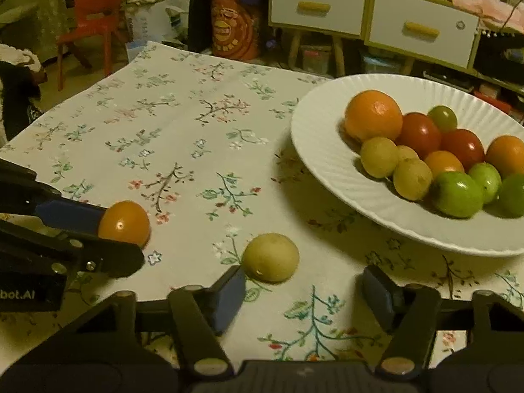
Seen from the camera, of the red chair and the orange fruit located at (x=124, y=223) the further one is the red chair.
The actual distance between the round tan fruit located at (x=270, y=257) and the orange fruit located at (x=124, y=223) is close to eight centimetres.
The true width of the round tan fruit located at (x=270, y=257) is three centimetres.
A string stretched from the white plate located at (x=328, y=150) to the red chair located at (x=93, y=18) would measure one hundred seventy-one centimetres.
